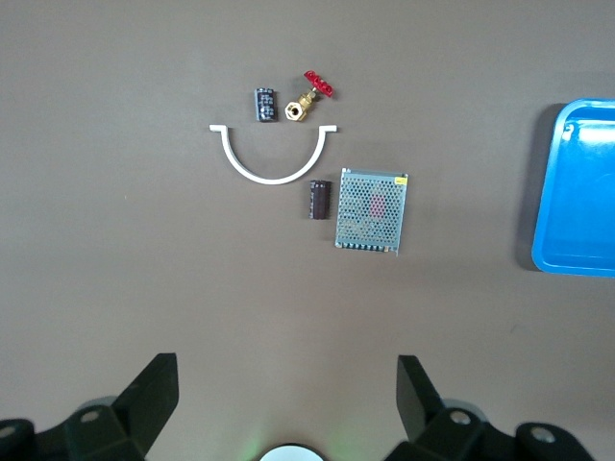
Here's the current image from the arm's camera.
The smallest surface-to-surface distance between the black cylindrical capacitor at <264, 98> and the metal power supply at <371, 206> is 13 centimetres.
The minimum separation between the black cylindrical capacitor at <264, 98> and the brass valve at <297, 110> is 2 centimetres.
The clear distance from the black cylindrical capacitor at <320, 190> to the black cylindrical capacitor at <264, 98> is 11 centimetres.
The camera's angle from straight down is 12 deg.
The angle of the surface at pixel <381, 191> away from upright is 82 deg.
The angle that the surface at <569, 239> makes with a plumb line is 90 deg.
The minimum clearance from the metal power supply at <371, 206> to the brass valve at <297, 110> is 10 centimetres.
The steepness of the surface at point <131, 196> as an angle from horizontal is 0 deg.
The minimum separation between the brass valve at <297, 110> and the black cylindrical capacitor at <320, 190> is 9 centimetres.
